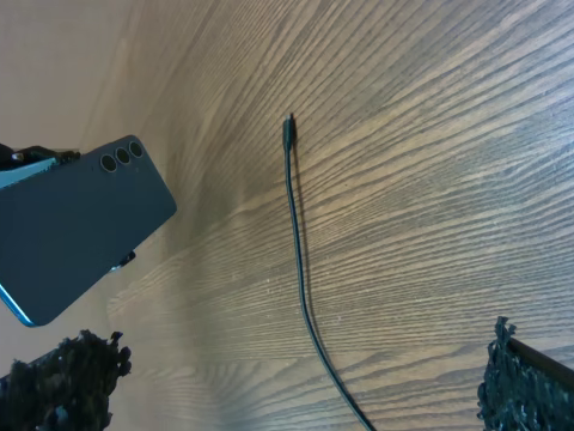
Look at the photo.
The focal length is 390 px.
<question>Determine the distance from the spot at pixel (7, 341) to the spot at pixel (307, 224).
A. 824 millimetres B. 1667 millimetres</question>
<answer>A</answer>
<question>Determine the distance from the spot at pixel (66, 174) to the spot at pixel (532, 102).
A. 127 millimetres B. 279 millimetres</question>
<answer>B</answer>
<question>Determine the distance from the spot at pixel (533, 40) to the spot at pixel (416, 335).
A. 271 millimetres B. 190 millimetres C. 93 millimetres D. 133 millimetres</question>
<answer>B</answer>
